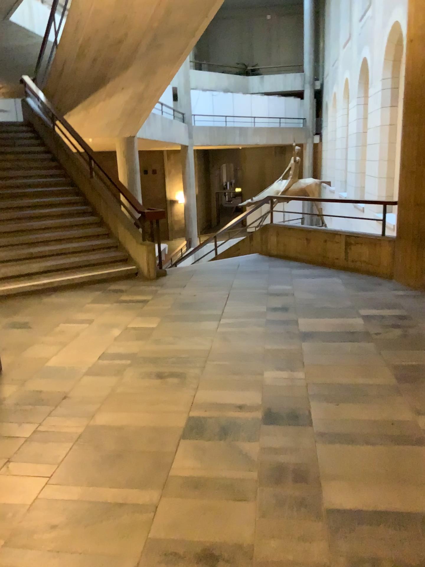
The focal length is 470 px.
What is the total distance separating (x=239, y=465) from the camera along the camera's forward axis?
2.45m

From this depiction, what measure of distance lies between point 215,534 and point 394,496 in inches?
33.2

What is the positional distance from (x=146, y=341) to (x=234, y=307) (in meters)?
1.17

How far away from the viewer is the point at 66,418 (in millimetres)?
2959

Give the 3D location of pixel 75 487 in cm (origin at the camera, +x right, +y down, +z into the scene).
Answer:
(-67, 103, 233)

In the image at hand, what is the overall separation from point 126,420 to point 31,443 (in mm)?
551

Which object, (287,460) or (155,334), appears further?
(155,334)

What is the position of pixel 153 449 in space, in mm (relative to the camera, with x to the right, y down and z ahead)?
(-325, 952, 2615)

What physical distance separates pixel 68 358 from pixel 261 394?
65.8 inches

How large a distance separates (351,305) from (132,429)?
2904 millimetres

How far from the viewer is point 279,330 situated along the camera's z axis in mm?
4309

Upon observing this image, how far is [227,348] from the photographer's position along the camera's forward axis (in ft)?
13.0

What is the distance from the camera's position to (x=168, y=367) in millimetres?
3641

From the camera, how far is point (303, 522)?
204 centimetres

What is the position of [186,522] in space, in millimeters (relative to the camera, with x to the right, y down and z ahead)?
(-112, 1073, 2070)

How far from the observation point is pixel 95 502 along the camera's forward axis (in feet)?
7.29

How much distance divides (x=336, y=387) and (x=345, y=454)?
74 cm

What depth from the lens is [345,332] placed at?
417 centimetres

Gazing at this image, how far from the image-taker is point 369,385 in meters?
3.22
